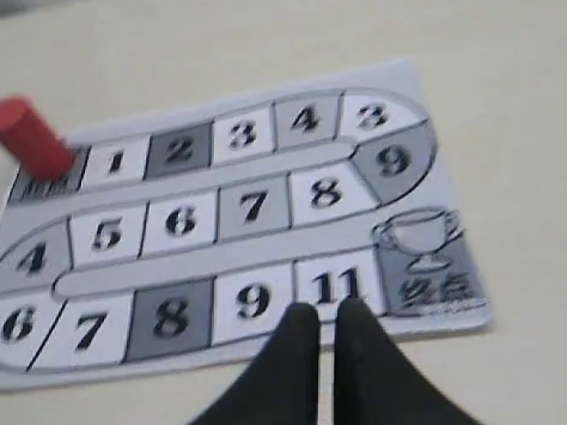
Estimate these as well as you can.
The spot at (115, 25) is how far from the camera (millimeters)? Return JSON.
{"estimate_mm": 548}
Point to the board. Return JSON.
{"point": [225, 219]}
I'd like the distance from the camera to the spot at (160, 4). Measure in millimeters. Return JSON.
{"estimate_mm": 556}
